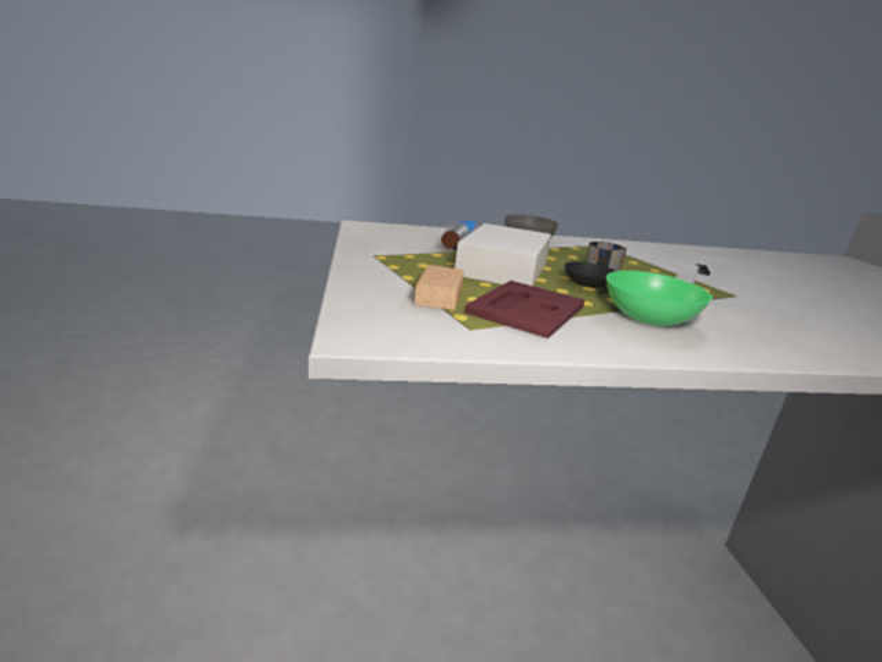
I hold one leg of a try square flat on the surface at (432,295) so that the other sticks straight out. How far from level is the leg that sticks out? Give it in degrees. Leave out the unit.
1
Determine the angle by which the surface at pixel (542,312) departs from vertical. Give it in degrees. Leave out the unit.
85
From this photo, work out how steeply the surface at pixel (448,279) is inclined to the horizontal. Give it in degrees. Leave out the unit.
0
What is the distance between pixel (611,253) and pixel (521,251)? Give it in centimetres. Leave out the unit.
18.3
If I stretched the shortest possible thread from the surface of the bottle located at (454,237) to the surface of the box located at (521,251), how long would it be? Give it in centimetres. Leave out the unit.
1.7
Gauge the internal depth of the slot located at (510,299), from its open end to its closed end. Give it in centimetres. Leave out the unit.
0.7
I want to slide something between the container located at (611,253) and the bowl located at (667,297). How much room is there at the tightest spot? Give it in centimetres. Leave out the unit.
10.4
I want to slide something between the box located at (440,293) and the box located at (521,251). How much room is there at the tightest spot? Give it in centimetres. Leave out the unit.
4.9
